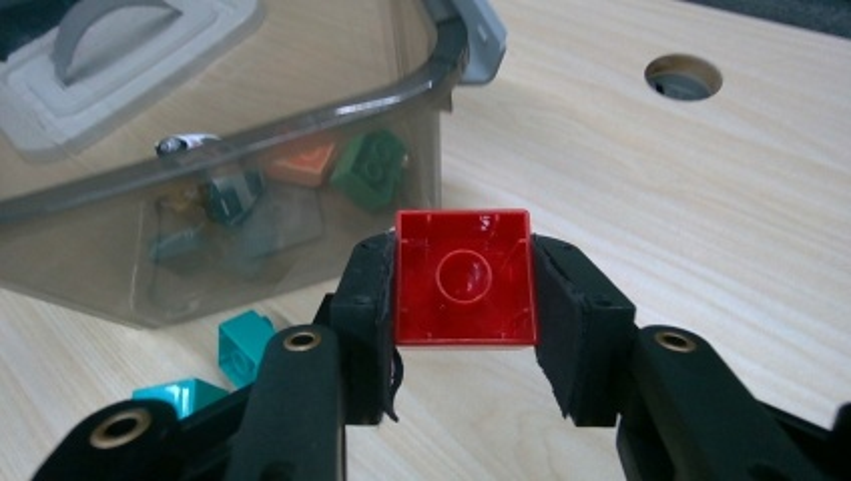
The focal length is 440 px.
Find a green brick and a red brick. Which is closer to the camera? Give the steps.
Green brick: at (372, 169), depth: about 17.8 cm
Red brick: at (464, 291), depth: about 10.5 cm
Comparison: 10.5 < 17.8
Closer: red brick
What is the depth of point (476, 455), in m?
0.199
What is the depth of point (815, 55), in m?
0.297
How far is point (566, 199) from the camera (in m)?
0.264
